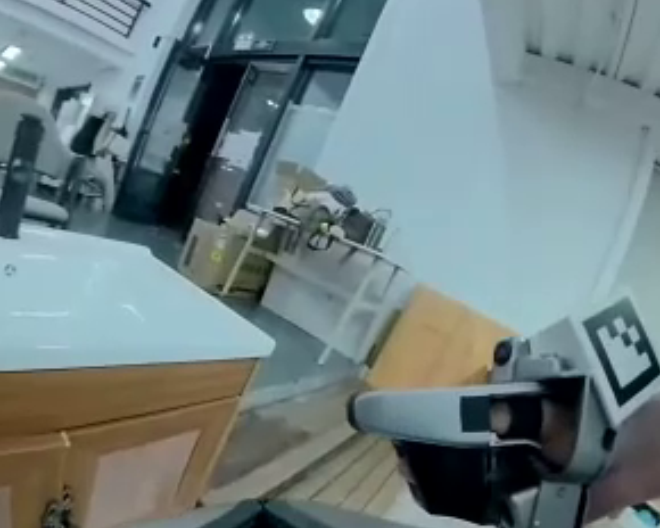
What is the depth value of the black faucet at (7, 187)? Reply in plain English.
The distance between the lens and the black faucet at (7, 187) is 370 mm.
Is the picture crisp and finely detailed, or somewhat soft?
Somewhat soft and blurry
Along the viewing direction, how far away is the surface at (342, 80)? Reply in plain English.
The camera is separated from the surface at (342, 80) by 3561 mm.
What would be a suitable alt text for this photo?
A tilted view of a bright indoor space with a sink on a wooden cabinet, a cluttered table by the wall and a gripper device in the foreground.
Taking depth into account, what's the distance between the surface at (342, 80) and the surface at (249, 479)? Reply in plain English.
In the real scene, the surface at (342, 80) and the surface at (249, 479) are separated by 3723 mm, point to point.
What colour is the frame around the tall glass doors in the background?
The door frame is dark, close to black.
